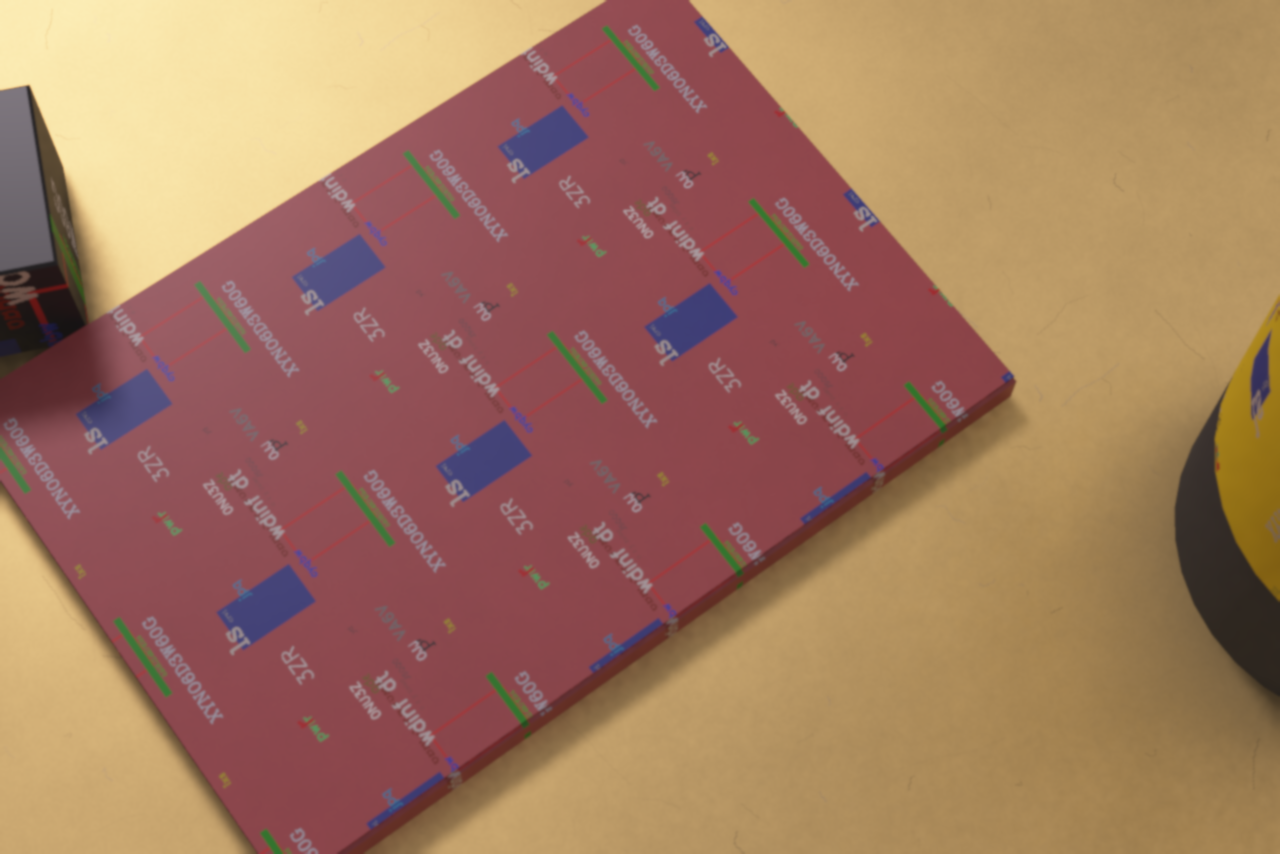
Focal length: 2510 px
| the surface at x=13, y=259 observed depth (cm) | 53.0 |
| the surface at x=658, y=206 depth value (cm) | 57.0 |
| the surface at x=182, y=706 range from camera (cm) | 52.3 |
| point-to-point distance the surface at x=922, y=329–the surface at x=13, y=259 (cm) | 19.8 |
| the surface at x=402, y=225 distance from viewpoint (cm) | 56.7 |
